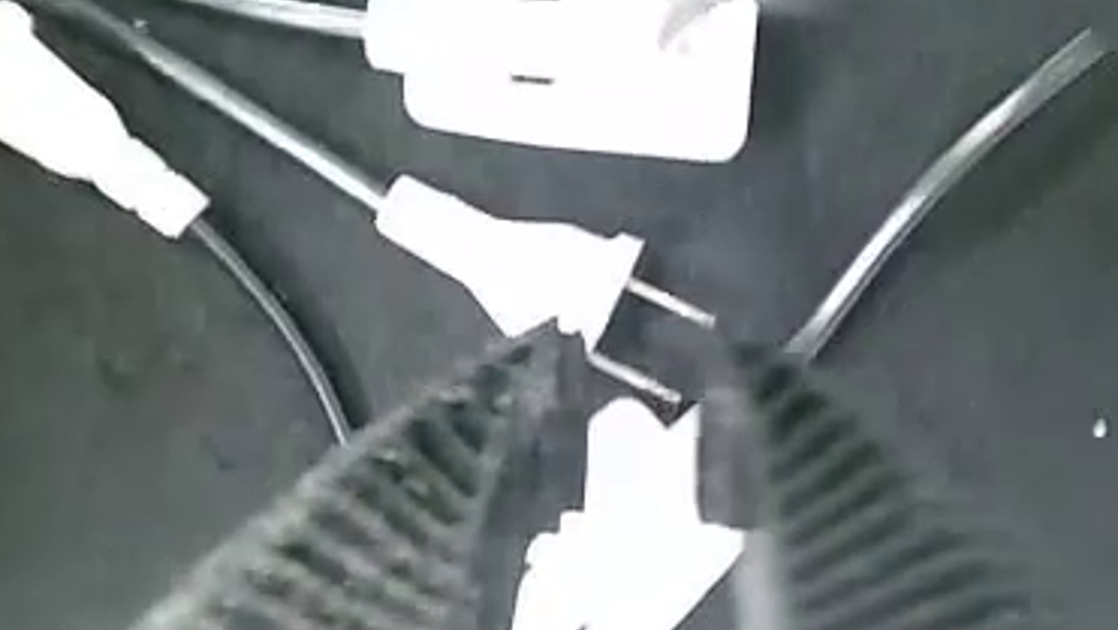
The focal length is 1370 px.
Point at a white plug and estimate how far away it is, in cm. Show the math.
Pixel: (519, 37)
Endpoints: (365, 21), (755, 59)
Apparent size = √((755 − 365)² + (59 − 21)²) = 392 px
True size ≈ 5.9 cm
Distance from the camera = focal length × true size ÷ apparent size = 1370 × 5.9 ÷ 392 = 20.6 cm
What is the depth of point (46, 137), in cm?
19.9
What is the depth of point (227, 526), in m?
0.214
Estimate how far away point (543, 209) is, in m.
0.212
